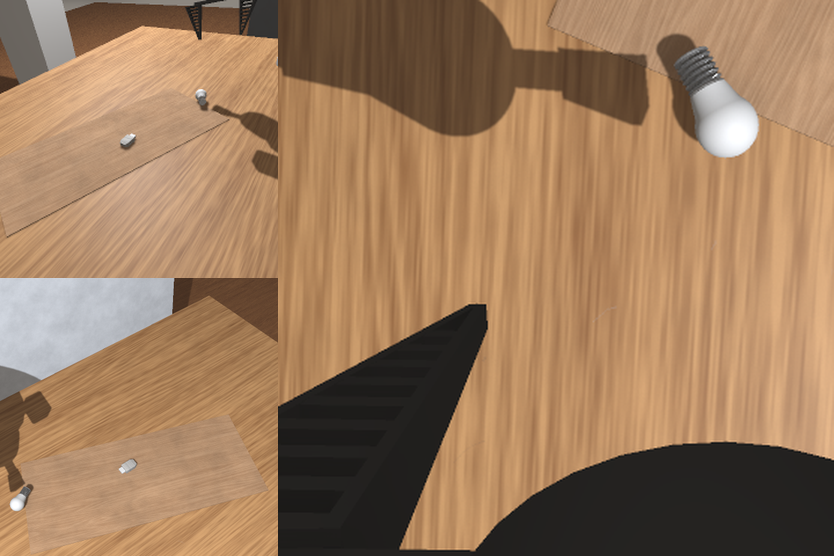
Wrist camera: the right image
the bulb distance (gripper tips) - 127 millimeters.
